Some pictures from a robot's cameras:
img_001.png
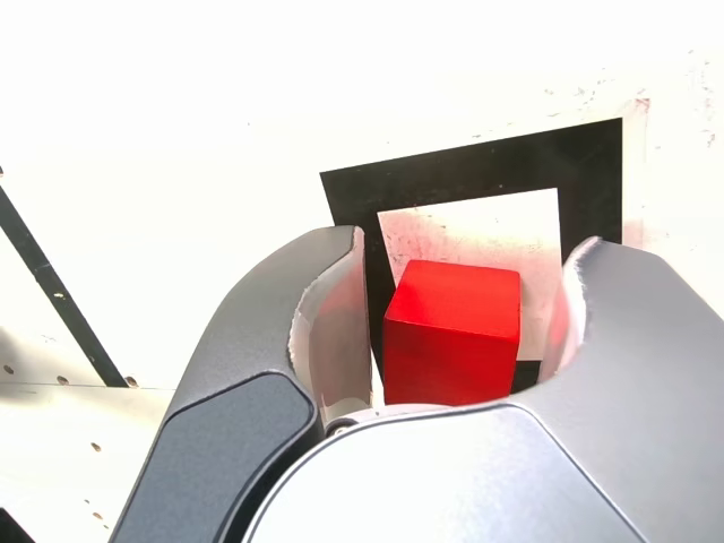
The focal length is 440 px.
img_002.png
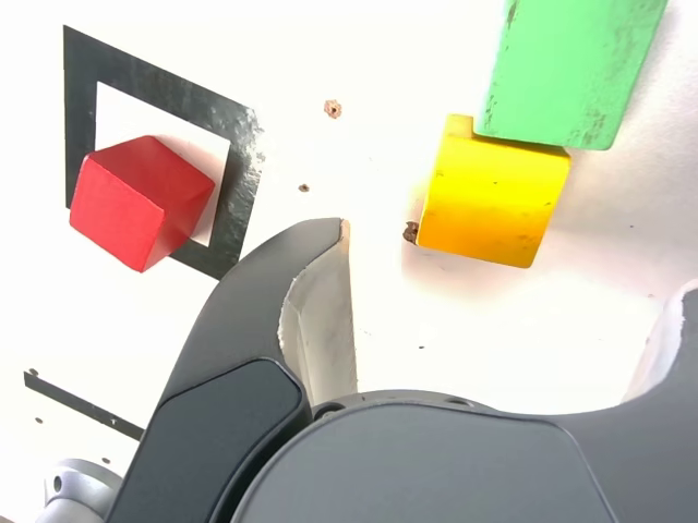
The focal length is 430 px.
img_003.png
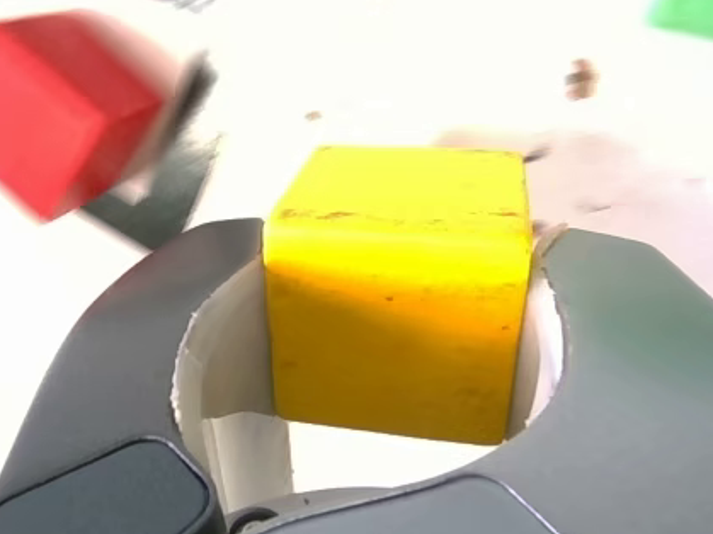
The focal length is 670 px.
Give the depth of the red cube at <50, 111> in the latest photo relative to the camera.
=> 16.5cm
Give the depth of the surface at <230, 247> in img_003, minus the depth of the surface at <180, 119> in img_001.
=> -6.6cm
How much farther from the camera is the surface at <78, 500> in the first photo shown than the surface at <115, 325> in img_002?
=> 11.4cm
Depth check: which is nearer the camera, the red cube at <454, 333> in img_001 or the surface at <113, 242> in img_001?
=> the red cube at <454, 333> in img_001
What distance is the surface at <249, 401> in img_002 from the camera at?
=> 6.6cm
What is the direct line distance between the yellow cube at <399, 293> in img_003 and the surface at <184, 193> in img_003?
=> 13.5cm
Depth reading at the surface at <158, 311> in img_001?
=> 22.9cm
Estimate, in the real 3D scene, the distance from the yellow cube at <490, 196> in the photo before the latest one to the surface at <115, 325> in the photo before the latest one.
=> 25.2cm
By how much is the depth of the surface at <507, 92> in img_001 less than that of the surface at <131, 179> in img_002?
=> 4.5cm
